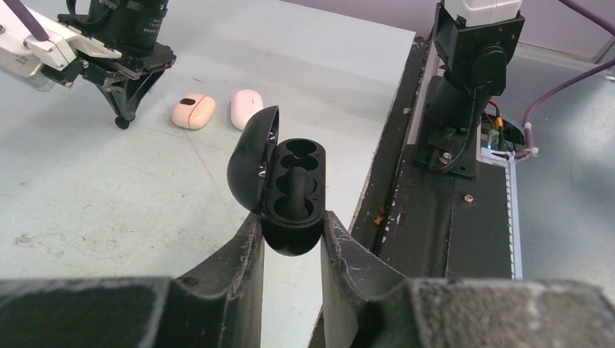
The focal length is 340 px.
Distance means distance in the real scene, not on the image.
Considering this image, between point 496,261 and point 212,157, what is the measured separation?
1.010 feet

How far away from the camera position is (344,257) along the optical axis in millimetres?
94

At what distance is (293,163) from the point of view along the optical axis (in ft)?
0.49

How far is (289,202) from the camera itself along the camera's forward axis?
12.6cm

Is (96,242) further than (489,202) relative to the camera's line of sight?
No

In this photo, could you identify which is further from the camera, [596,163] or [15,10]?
[596,163]

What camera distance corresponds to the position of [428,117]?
0.43 metres

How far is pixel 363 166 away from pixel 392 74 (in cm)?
21.7

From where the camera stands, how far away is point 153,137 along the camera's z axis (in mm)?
390

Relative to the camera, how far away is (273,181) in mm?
134

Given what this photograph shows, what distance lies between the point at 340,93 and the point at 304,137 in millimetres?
112

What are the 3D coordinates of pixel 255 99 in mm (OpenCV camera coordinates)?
(-65, -93, 417)

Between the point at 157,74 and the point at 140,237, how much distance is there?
179mm

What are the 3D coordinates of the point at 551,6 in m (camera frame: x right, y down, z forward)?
(0.419, -0.288, 0.580)

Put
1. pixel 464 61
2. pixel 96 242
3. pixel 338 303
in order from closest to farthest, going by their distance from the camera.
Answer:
pixel 338 303 < pixel 96 242 < pixel 464 61

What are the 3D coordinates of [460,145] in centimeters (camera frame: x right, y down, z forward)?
(18.4, -3.4, 40.5)

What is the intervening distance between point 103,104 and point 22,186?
140mm

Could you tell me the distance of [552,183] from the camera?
0.39m

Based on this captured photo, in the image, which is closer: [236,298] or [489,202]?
[236,298]

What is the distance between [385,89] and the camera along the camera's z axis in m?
0.50

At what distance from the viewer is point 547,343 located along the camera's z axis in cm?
3.1

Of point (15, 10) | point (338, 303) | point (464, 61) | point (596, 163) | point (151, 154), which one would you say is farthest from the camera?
point (596, 163)

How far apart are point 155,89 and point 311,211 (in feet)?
1.34
